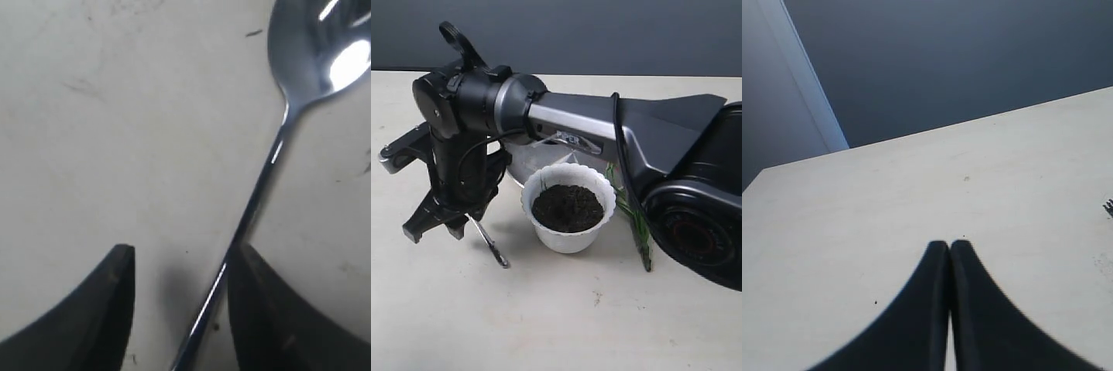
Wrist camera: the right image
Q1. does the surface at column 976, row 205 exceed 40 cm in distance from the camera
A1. Yep.

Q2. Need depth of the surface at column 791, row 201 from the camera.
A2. 62.2 cm.

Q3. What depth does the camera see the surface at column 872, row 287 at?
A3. 40.9 cm.

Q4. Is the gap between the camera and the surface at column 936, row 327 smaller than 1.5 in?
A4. Nope.

